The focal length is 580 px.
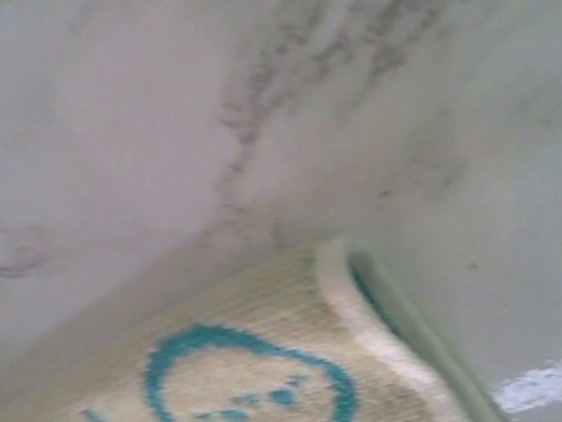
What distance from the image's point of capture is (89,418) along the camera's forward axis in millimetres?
148

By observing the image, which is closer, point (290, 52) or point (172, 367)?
point (290, 52)

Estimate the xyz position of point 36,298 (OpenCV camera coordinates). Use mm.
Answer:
(-69, 24, 157)

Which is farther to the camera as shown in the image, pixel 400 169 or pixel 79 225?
pixel 79 225

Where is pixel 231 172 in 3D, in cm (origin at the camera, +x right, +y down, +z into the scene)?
(-1.1, -0.8, 12.5)

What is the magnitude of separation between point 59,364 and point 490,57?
0.454 feet

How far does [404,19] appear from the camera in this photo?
104mm

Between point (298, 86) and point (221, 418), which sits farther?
point (221, 418)

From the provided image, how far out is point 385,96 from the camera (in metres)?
0.11

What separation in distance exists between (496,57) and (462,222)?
3.0 cm

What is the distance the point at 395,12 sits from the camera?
0.10 meters

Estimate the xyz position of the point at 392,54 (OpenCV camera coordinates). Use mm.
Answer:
(19, -27, 107)

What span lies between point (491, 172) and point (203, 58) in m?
0.06

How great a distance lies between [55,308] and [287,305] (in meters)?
0.07

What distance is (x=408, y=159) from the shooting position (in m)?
0.11

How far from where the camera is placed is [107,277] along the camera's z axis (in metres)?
0.15

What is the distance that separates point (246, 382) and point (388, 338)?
0.03m

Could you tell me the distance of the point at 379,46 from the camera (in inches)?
4.20

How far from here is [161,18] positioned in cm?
11.6

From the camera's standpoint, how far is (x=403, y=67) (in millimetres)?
107

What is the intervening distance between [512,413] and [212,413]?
0.07m
